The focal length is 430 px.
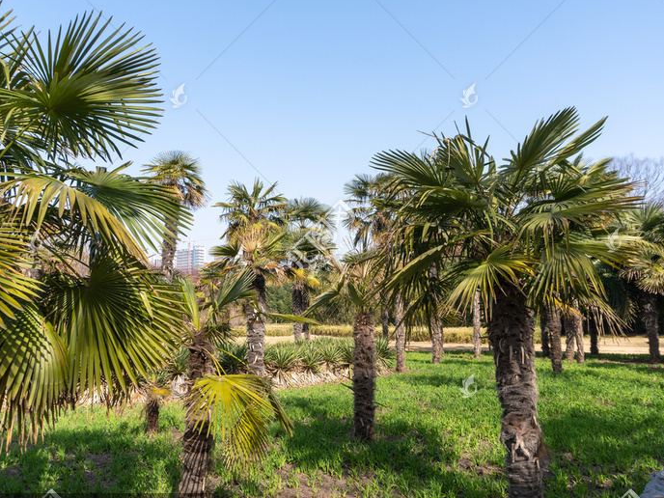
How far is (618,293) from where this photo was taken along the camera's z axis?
2455 cm

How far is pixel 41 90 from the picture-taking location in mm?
3349

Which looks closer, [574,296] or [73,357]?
[73,357]

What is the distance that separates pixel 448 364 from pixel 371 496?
14890 mm

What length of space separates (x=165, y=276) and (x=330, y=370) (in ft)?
45.2

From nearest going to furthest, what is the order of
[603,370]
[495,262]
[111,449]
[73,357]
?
[73,357] < [495,262] < [111,449] < [603,370]

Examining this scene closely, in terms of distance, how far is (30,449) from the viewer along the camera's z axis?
7.62 m

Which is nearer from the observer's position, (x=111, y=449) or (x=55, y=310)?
(x=55, y=310)

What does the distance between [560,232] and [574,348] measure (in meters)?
25.9

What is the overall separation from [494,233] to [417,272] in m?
1.12

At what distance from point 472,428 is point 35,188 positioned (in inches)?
346

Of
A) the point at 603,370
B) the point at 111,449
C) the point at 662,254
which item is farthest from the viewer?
the point at 603,370

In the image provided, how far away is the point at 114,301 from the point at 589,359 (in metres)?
24.5

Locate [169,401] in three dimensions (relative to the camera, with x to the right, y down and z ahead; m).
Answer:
(-4.75, 4.46, 12.54)

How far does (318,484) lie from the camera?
258 inches

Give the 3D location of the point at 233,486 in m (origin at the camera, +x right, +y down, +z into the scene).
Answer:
(-1.45, 3.47, 6.32)

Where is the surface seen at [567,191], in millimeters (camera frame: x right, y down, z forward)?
(2962, -724, 5420)

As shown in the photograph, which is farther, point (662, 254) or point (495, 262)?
point (662, 254)

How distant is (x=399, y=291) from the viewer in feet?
20.1

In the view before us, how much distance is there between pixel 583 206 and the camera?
4.65 meters

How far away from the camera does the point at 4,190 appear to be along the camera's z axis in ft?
9.76

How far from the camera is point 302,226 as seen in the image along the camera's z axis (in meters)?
27.9

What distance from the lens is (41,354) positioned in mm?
3055
